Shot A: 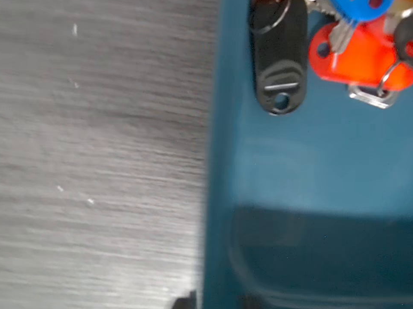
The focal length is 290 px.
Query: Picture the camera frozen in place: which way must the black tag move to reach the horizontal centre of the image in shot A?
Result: left
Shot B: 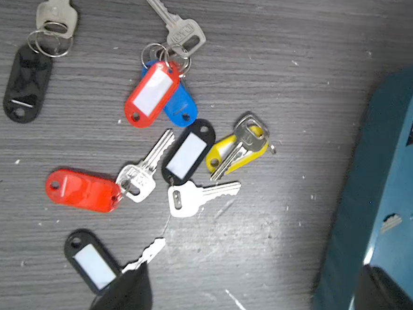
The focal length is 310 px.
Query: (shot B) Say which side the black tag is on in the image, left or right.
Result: left
